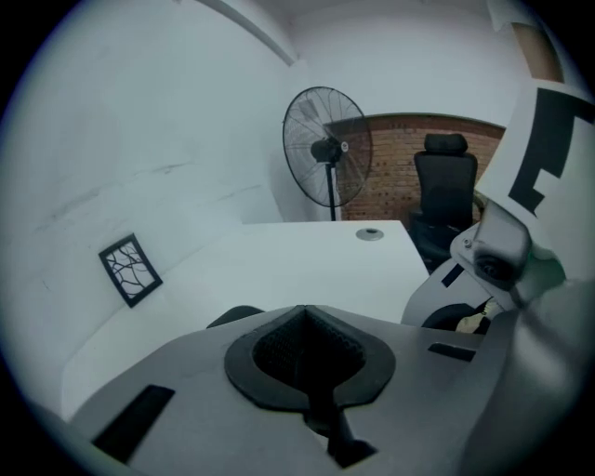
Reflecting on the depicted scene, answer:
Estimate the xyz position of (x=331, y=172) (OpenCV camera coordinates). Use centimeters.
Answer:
(21.1, -45.3, 93.2)

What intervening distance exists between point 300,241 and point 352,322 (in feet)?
0.923

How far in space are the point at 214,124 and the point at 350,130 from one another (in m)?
0.830

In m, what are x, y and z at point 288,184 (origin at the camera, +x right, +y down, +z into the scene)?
(-0.091, -0.367, 0.955)

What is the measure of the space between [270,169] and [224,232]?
0.476m

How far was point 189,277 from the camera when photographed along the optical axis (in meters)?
0.276

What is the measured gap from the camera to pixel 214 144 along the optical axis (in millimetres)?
442

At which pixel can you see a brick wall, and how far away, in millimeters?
[400,153], 1193 millimeters

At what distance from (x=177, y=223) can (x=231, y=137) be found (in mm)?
442

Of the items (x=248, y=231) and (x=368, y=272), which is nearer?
(x=368, y=272)

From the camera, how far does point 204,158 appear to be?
1.362ft

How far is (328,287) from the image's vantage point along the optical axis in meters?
0.202

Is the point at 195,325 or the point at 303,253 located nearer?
the point at 195,325

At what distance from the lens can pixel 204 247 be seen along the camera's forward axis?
0.419 metres

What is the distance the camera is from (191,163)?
37.0 cm

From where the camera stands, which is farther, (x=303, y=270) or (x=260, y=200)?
(x=260, y=200)

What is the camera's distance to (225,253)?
1.181ft

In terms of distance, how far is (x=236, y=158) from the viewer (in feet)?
1.806
